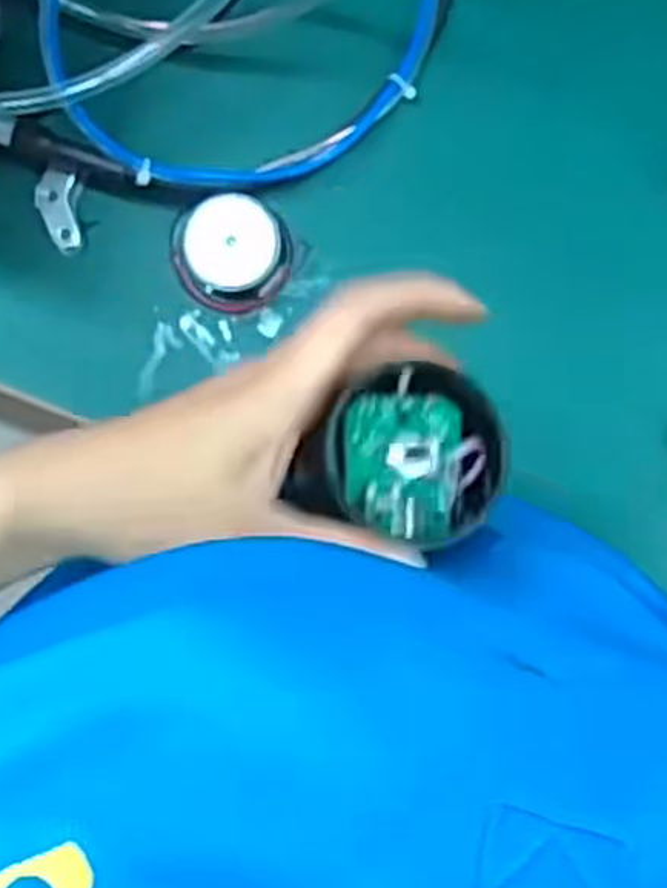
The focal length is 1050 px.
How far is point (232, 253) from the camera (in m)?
0.469
